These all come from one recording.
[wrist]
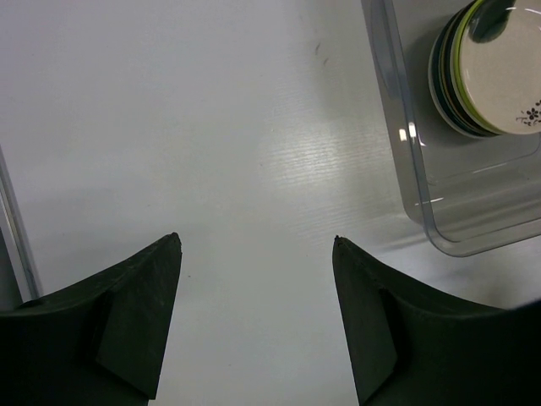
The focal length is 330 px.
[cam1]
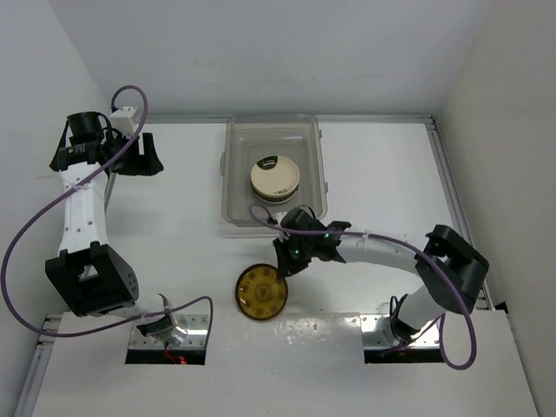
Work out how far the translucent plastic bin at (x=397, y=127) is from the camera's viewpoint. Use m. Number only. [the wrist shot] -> 0.397
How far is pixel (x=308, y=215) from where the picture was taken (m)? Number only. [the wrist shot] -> 0.386
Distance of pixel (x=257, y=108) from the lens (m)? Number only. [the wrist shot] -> 0.368
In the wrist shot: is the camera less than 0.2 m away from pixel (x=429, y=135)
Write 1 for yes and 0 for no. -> 0
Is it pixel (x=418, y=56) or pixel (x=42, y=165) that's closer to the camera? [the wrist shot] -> pixel (x=42, y=165)
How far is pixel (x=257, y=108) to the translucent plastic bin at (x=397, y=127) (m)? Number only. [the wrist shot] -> 0.170
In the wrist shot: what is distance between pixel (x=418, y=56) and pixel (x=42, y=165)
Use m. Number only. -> 0.438
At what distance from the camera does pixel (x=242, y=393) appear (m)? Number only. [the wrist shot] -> 0.386
